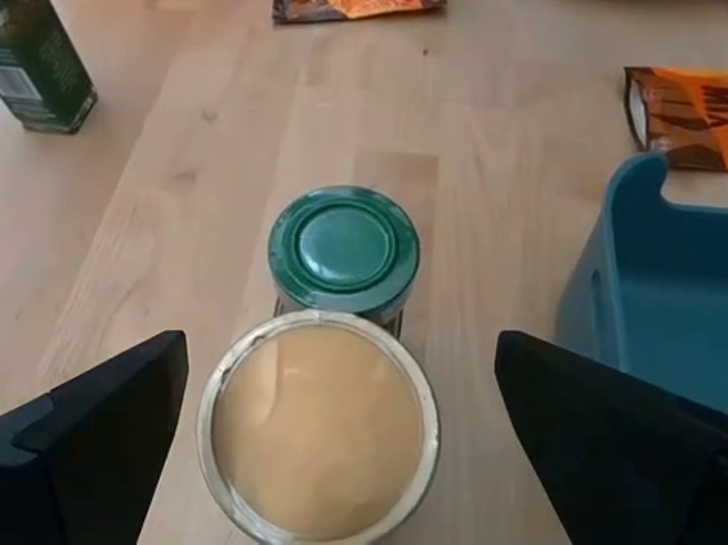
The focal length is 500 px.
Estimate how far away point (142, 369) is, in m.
0.084
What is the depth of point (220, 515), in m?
0.210
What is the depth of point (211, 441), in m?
0.116
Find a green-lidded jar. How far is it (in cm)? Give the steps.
Location: (343, 249)
Edge pixels: (269, 241), (417, 268)
Size in the image = sqrt((417 - 269)^2 + (268 - 241)^2) = 150 px
Actual size: about 4.3 cm
Distance from the camera = focal length * actual size / size in the image = 500 * 4.3 / 150 = 14.3 cm
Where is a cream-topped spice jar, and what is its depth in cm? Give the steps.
Location: (318, 430)
Edge pixels: (197, 427), (438, 427)
Size in the image = 438 - 197 = 241 px
Actual size: about 5.7 cm
Distance from the camera = focal length * actual size / size in the image = 500 * 5.7 / 241 = 11.8 cm
